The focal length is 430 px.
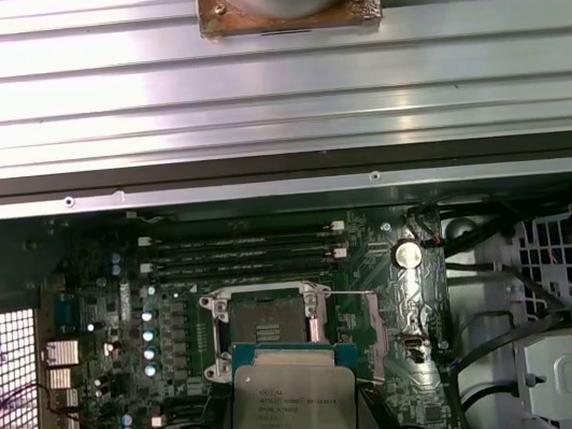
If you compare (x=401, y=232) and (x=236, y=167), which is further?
(x=401, y=232)

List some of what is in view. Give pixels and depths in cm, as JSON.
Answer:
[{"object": "cpu", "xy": [292, 416], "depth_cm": 14.5}]

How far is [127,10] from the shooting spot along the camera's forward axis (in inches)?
14.86

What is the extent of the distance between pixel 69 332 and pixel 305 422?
0.805ft

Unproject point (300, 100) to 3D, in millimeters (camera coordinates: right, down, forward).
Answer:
(12, -98, 372)

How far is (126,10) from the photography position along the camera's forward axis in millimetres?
377

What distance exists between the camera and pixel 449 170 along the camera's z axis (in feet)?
0.632

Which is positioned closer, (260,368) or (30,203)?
(260,368)

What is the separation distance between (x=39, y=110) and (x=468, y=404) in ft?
1.419

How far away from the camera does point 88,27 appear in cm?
37.5

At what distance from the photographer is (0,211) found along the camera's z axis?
18.5cm

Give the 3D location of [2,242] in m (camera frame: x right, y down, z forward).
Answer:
(-0.151, 0.015, 0.219)

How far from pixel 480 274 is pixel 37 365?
0.346m

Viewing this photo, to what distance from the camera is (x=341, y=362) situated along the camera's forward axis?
16.3cm

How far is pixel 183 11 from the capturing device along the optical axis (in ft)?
1.240

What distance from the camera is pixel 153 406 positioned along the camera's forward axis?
0.315 metres

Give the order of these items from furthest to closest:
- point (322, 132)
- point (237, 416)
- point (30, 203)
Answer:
point (322, 132) > point (30, 203) > point (237, 416)

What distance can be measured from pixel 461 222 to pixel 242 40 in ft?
0.798
